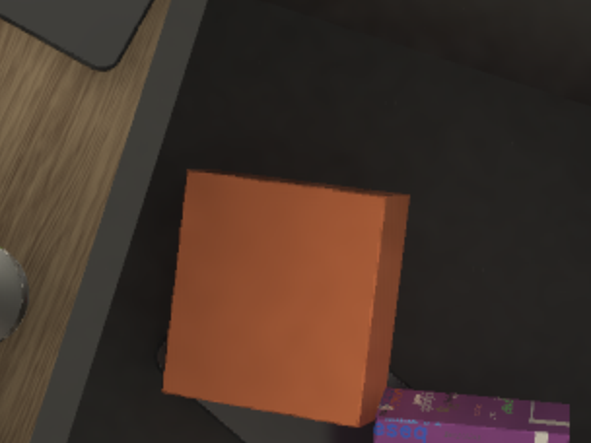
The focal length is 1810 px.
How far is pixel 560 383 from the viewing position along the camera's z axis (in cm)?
89.3

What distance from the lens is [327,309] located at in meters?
0.800

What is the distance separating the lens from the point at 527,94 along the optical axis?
2.944 feet

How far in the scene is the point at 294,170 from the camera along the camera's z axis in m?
0.883

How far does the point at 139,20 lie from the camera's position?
87.3cm

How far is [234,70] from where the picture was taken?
882mm
